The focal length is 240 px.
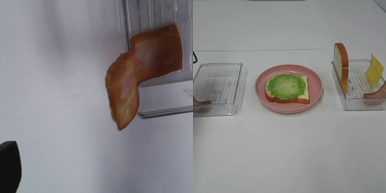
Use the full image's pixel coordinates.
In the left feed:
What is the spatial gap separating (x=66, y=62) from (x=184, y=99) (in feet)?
0.399

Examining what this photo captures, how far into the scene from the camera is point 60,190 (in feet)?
0.920

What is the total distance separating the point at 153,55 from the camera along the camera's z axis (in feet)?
0.705

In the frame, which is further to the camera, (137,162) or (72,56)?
(137,162)

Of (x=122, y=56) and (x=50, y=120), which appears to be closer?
(x=122, y=56)

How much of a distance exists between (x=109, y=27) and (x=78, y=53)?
3.7 cm

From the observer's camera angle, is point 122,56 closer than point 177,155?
Yes

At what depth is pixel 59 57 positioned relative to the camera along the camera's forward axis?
0.226m

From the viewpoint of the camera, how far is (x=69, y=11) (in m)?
0.212

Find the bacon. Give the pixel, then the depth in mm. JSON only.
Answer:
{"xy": [144, 70], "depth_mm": 219}

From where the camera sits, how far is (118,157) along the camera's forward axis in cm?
26.3

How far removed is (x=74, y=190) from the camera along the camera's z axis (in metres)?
0.280

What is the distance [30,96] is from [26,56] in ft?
0.130

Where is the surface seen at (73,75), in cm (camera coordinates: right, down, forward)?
(-2.2, -2.0, 23.2)

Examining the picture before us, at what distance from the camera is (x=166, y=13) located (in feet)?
0.688

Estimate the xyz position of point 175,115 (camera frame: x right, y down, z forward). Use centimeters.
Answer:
(8.2, 2.0, 24.3)

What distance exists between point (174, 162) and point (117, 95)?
0.157 meters

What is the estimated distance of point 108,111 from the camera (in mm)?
244
